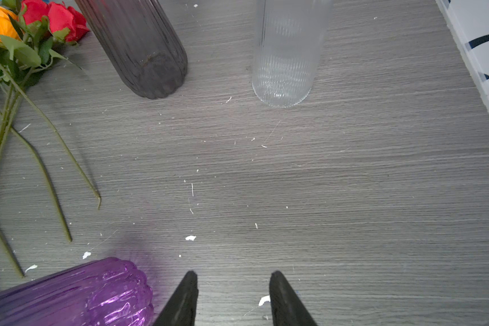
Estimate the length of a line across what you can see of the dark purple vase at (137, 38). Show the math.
Actual size ≈ 8.8 cm
Edges: (107, 56), (169, 21)
Size in the image = √((169 − 107)² + (56 − 21)²) = 71 px
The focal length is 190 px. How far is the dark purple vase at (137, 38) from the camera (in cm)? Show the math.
Depth = focal length × actual size / size in the image = 190 × 8.8 / 71 = 23.5 cm
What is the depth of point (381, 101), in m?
0.25
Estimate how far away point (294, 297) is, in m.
0.07
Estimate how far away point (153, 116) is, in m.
0.29
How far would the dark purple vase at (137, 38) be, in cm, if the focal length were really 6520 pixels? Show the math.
Depth = focal length × actual size / size in the image = 6520 × 8.8 / 71 = 808.1 cm
